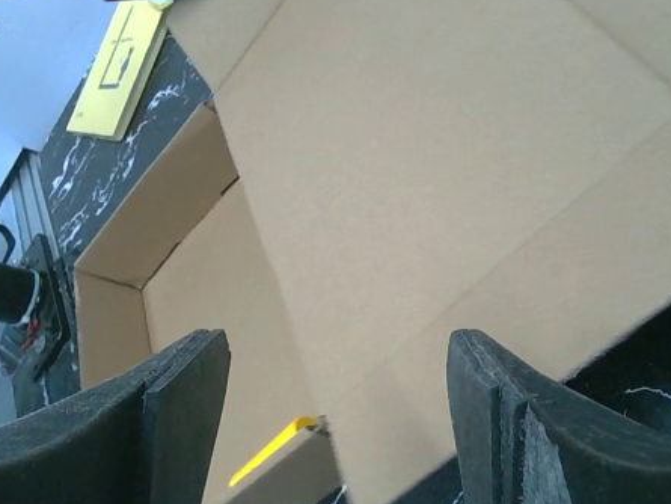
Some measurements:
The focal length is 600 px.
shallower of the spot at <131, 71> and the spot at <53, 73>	spot at <131, 71>
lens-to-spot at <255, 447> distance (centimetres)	36.2
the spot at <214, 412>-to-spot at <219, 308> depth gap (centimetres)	30.3
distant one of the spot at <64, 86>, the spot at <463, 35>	spot at <64, 86>
